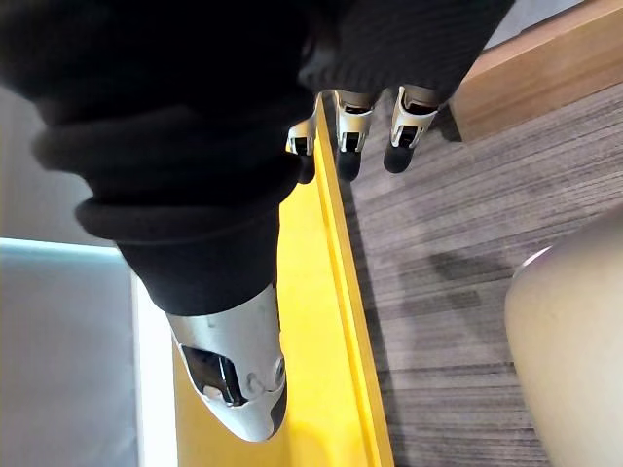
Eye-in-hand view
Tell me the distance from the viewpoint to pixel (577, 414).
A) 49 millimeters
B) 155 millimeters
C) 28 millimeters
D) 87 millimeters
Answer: D
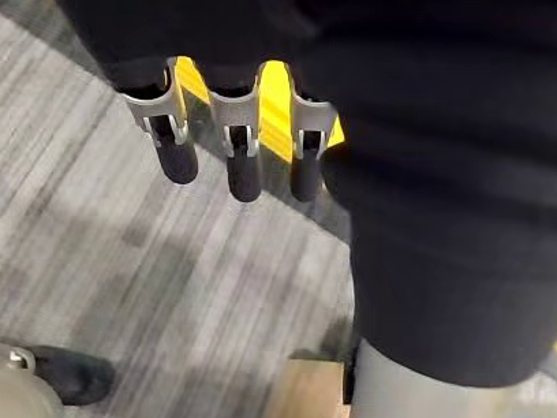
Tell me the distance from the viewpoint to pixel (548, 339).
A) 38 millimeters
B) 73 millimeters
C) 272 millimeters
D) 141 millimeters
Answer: B
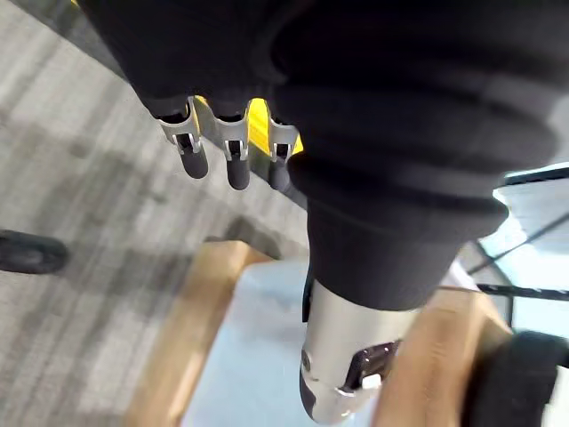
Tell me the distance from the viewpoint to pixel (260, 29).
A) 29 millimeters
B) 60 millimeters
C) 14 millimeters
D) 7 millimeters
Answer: B
